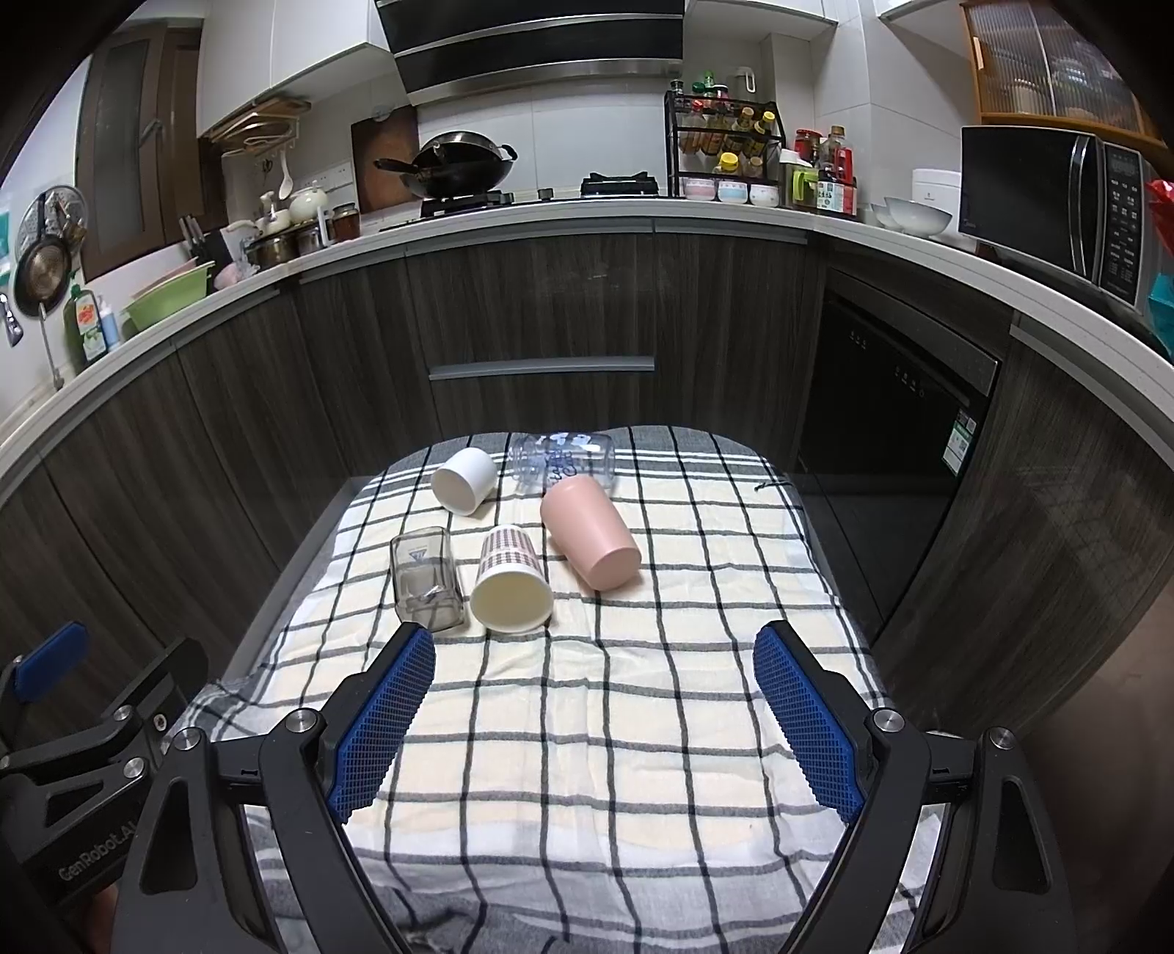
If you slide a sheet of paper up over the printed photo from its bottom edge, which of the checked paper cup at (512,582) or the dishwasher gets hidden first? the checked paper cup
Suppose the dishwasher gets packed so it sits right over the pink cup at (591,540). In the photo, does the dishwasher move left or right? left
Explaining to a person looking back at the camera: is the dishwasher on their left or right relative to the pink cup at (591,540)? left
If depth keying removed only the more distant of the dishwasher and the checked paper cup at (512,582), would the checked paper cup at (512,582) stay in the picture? yes
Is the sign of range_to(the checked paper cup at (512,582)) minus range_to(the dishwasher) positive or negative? negative
